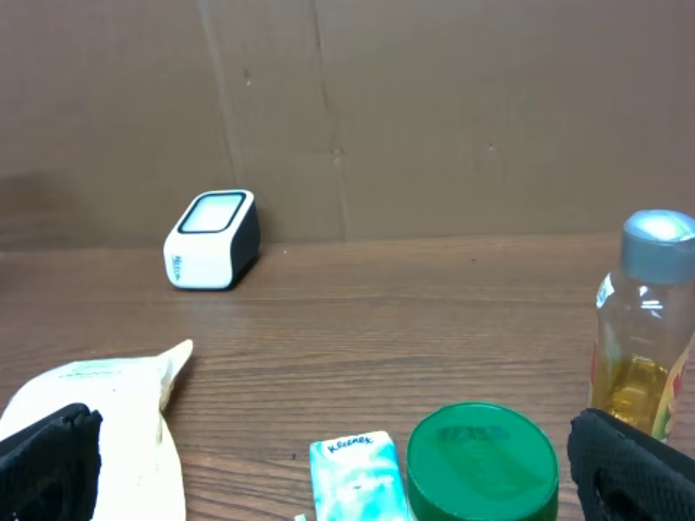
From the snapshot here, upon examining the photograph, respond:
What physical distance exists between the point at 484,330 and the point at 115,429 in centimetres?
30.6

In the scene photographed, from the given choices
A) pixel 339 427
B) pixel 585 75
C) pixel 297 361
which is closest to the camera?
pixel 339 427

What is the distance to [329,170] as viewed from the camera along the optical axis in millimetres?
619

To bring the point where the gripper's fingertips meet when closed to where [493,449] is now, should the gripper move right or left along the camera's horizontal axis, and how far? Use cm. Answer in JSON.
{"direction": "right", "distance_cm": 6.4}

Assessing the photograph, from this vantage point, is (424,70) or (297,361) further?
(424,70)

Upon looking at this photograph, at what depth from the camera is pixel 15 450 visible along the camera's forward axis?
0.07 metres

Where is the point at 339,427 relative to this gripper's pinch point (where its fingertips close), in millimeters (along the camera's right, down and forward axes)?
(-5, 87, 246)

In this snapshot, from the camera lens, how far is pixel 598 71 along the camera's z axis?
0.50 metres

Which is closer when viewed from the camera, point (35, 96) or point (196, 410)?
point (196, 410)

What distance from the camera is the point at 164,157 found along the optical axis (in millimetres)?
666

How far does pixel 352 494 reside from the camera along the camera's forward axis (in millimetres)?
260

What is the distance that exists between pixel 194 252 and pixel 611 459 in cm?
51.7

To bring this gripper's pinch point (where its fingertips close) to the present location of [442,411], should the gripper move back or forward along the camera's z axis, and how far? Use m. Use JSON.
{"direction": "forward", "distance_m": 0.133}

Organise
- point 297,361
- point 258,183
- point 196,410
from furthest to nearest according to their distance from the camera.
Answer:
point 258,183 > point 297,361 > point 196,410

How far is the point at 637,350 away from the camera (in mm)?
227

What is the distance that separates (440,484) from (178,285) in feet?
1.48

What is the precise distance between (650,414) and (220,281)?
44.1 centimetres

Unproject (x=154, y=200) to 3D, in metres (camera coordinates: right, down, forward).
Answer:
(-0.290, -0.090, 0.701)

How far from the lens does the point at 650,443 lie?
0.08m

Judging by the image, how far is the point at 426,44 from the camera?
52.8 cm

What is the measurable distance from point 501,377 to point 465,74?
13.59 inches

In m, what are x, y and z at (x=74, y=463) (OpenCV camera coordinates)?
(-0.050, 0.038, 0.086)

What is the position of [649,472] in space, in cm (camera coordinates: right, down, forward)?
(4.6, 3.2, 7.1)

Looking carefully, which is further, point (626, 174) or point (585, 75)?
point (626, 174)

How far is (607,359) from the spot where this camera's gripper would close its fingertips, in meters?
0.20

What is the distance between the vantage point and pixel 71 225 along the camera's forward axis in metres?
0.76

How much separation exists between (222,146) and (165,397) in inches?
15.14
